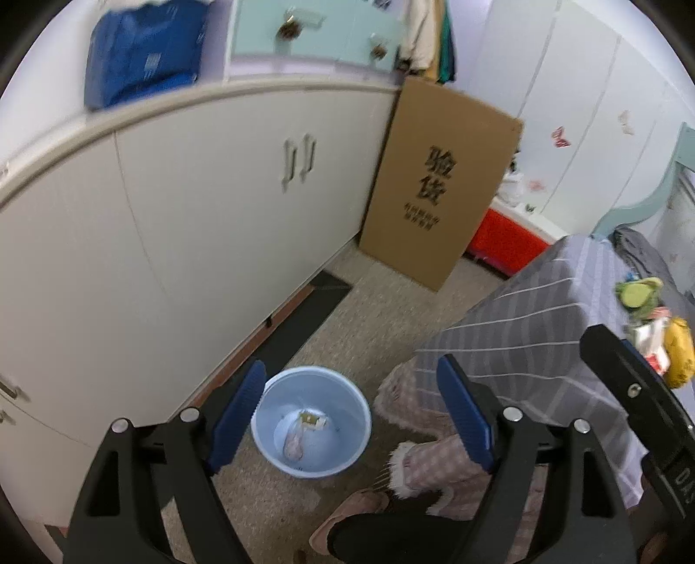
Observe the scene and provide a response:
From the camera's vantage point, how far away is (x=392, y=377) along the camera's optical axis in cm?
62.3

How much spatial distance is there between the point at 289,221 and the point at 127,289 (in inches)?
17.64

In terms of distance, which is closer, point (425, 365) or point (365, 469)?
point (425, 365)

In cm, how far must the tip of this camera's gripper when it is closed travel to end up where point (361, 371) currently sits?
78.3

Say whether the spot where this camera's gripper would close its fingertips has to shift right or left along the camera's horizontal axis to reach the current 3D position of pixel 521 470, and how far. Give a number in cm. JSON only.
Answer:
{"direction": "right", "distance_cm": 4.4}

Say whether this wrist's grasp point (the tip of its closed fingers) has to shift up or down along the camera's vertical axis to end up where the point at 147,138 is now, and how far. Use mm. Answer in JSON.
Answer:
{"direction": "up", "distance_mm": 233}

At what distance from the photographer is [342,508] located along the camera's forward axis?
0.534 meters

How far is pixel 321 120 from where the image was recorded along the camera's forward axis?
0.537 meters

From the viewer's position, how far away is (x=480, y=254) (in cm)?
134.1

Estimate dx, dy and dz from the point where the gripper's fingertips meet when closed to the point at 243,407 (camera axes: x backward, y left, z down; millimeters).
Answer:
(45, 39, 8)

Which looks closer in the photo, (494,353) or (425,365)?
(494,353)

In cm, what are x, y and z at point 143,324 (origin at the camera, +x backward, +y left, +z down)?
(-37.9, 37.6, 6.3)

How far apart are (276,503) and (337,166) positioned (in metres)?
0.986

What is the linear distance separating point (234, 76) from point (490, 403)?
61.5 cm

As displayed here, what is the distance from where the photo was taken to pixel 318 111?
1.677ft

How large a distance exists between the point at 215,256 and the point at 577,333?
58.3 cm

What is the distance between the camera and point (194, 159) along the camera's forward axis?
0.325 metres

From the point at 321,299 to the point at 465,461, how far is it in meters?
0.857

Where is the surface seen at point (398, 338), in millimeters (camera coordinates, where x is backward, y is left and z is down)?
(-992, -186, 182)

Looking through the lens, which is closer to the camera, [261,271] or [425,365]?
[425,365]

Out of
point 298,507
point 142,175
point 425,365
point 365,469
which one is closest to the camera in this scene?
point 142,175

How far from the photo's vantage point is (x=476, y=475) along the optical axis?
9.43 inches

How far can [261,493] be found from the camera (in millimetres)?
552

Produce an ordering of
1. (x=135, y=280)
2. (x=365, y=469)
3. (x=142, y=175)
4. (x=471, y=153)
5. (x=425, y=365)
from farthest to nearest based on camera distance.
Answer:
(x=471, y=153) > (x=365, y=469) > (x=425, y=365) > (x=135, y=280) > (x=142, y=175)

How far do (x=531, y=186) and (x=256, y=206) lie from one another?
1528mm

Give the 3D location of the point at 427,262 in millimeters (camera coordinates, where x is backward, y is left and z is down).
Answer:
(-1128, -338, -121)

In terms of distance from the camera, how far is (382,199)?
1051 millimetres
